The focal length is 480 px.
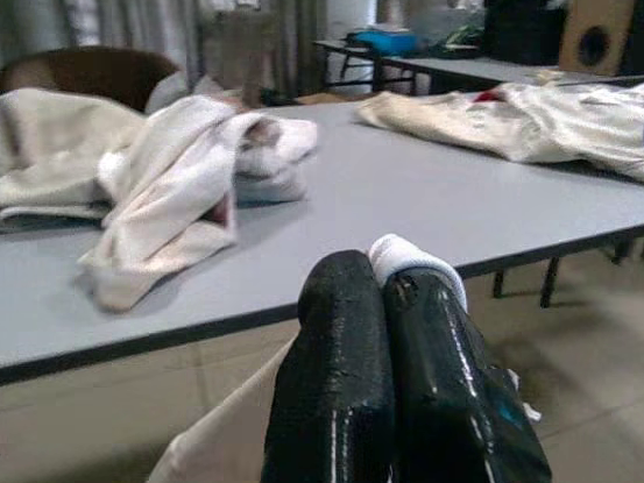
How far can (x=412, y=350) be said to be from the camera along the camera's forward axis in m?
0.066

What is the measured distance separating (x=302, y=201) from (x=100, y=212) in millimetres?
215

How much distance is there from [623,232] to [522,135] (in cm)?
25.7

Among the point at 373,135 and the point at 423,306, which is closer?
the point at 423,306

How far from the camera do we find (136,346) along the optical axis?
1.137 ft

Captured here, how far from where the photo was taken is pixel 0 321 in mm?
362

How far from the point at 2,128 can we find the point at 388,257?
0.687 m

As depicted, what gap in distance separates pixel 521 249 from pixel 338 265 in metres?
0.411

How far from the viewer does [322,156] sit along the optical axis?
713 millimetres

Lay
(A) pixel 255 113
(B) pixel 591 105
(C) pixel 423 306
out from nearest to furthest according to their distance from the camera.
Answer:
(C) pixel 423 306 → (A) pixel 255 113 → (B) pixel 591 105

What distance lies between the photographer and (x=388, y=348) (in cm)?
6.8

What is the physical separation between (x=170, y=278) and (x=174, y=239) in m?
0.034

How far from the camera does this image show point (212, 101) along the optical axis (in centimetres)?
51.7

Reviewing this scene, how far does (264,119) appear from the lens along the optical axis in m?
0.514

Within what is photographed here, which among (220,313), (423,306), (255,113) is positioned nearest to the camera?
(423,306)

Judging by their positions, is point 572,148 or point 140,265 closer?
point 140,265

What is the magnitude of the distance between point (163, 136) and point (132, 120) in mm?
134

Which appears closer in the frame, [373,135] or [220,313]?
[220,313]

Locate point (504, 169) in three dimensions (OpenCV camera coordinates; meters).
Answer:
(0.259, -0.102, 0.662)

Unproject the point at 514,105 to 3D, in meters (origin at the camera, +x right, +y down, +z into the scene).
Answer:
(0.310, -0.220, 0.751)

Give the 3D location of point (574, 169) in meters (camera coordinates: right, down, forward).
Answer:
(0.359, -0.103, 0.658)

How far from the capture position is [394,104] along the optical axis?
34.43 inches

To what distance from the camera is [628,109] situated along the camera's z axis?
0.667 metres
